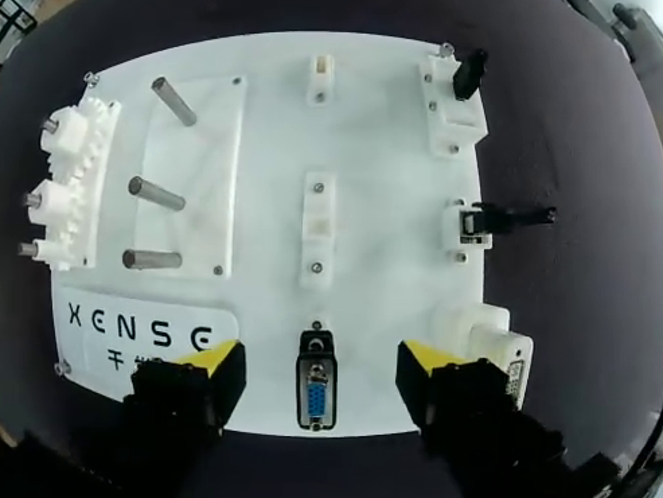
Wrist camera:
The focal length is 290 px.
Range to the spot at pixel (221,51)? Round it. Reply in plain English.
The z-distance from the camera to the spot at pixel (221,51) is 15 cm.
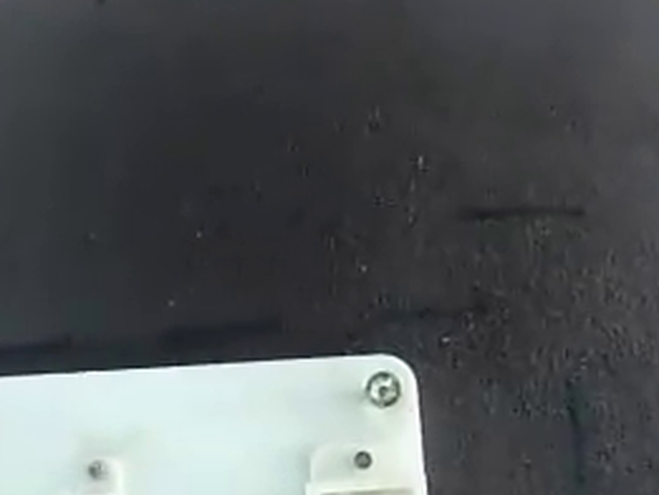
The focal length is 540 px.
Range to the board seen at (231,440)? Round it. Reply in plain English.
The z-distance from the camera to the board seen at (231,440) is 14 cm.
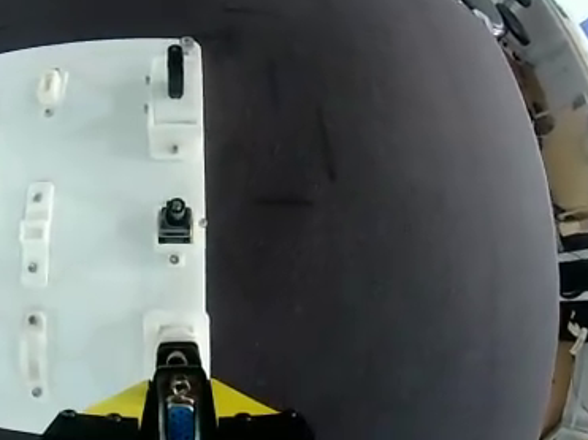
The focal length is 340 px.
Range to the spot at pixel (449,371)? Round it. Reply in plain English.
The z-distance from the camera to the spot at pixel (449,371) is 24 cm.
